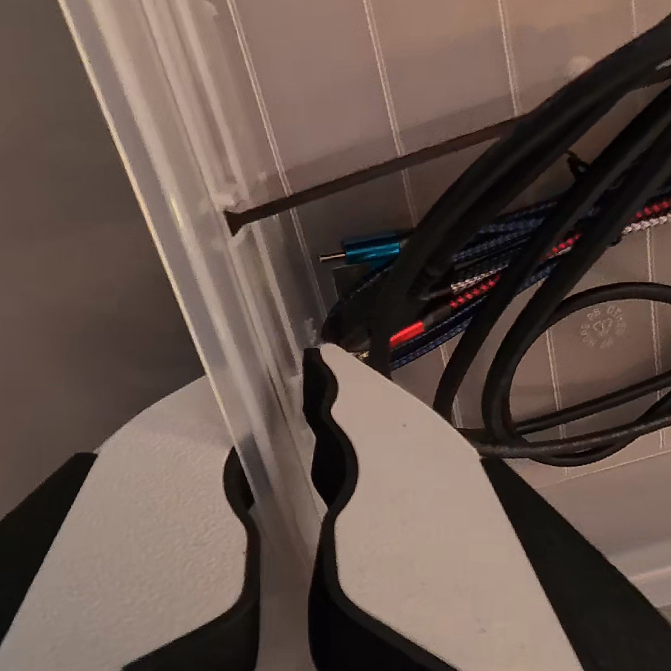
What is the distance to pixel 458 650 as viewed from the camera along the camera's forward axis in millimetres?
64

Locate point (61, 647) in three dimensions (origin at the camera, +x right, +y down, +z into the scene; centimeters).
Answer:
(-3.0, 3.5, 6.0)

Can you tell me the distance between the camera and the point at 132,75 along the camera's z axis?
0.084 m

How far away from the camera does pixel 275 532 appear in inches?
4.30

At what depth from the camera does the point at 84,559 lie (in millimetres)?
71

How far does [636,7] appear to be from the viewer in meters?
0.179

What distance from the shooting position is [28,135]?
6.71 inches

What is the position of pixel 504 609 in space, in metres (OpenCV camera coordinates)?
(0.020, 0.033, 0.070)

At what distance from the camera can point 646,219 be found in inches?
6.58

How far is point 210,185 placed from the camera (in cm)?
11.8

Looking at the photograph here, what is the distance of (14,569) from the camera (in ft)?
0.226
